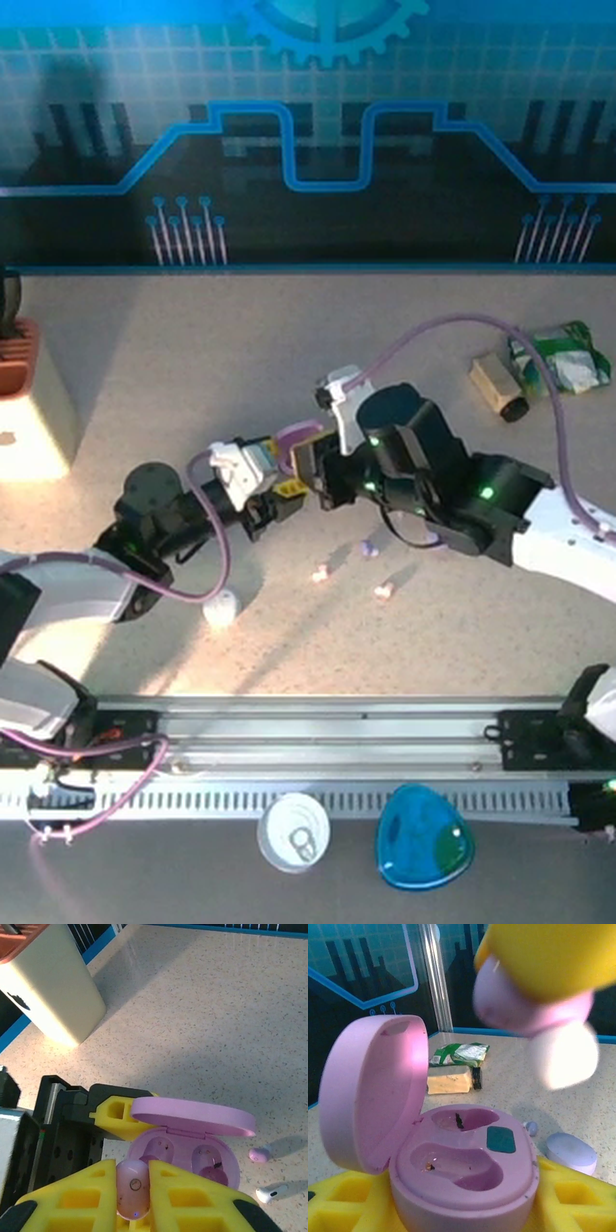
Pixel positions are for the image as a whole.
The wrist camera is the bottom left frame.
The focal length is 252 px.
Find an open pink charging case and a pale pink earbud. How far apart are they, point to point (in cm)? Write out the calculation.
Open pink charging case: pixel (186, 1155), depth ~ 13.2 cm
Pale pink earbud: pixel (132, 1196), depth ~ 8.4 cm
Offset in the image plane ~ 2.9 cm
Depth offset = 13.2 - 8.4 = 4.8 cm
Total distance = sqrt(offset in the image plane**2 + depth offset**2) = sqrt(2.9**2 + 4.8**2) = 5.6 cm
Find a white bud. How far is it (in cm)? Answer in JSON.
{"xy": [273, 1192], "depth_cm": 26.7}
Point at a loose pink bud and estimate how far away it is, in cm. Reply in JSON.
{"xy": [258, 1153], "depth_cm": 28.8}
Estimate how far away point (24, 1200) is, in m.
0.064
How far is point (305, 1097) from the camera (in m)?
0.315
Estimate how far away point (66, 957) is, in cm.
40.2
